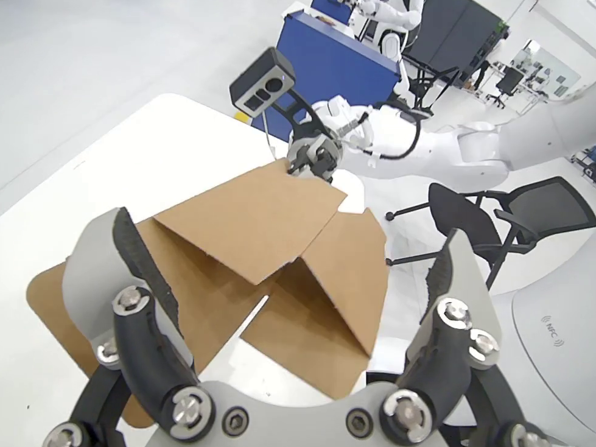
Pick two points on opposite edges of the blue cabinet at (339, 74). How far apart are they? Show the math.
True size ≈ 61.3 cm
Edge pixels: (278, 42), (386, 99)
Size in pixels = √((386 − 278)² + (99 − 42)²) = 122 px
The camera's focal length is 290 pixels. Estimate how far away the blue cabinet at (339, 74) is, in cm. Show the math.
Depth = focal length × true size ÷ size in pixels = 290 × 61.3 ÷ 122 = 145.7 cm
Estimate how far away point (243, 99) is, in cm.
29.6
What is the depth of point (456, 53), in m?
4.77
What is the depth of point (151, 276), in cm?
9.2
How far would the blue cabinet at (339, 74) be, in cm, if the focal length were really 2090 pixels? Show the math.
Depth = focal length × true size ÷ size in pixels = 2090 × 61.3 ÷ 122 = 1050.1 cm
